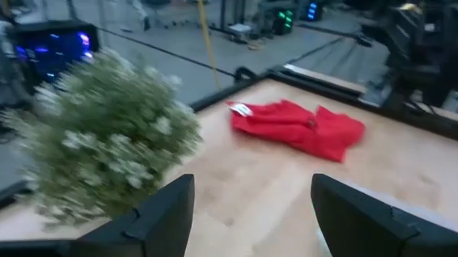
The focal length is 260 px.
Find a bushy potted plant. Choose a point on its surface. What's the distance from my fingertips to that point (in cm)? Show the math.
Where the fingertips would meet: pixel (255, 188), depth ~ 11.0 cm
Bushy potted plant: pixel (111, 132), depth ~ 23.5 cm
Forward = object depth - fingertip depth = 23.5 - 11.0 = 12.5 cm
Right of the fingertips ~ -11.8 cm
Down from the fingertips ~ -2.9 cm
Total distance = sqrt(forward**2 + right**2 + down**2) = sqrt(12.5**2 + (-11.8)**2 + (-2.9)**2) = 17.4 cm
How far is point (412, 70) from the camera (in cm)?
62.0
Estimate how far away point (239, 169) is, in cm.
47.4
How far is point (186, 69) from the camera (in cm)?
308.0
